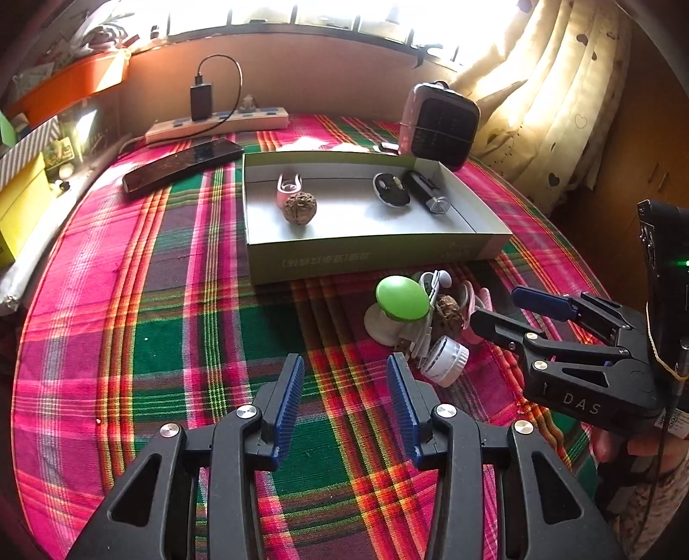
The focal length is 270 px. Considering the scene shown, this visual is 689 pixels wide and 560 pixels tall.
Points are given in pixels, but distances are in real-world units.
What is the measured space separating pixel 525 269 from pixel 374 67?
54.2cm

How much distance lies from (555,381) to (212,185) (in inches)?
12.65

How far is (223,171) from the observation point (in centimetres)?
26.4

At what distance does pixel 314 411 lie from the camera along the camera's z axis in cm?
13.0

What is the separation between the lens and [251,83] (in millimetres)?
411

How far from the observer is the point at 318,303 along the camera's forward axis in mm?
174

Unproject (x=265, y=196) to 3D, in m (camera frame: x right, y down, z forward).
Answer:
(-0.077, -0.093, 0.237)

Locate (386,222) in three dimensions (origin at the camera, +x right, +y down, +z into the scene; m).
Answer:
(0.039, -0.066, 0.242)

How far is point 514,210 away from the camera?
354 millimetres

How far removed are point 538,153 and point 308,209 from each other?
81.3cm

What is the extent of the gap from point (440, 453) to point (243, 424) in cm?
5.9

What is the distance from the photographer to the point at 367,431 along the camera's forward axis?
0.127 meters

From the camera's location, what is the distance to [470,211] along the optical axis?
0.268 metres

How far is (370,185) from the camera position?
284mm

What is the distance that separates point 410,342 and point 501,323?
5.8 cm

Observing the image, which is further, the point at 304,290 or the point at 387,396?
the point at 304,290

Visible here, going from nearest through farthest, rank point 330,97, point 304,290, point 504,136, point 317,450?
point 317,450
point 304,290
point 330,97
point 504,136

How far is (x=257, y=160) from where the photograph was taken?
23.2cm

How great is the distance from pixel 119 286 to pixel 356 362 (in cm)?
18.4

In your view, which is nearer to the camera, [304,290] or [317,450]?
[317,450]

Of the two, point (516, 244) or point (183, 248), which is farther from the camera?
point (516, 244)

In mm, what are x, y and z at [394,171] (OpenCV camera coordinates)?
(59, -146, 292)

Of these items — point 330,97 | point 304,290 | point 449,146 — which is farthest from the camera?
point 330,97
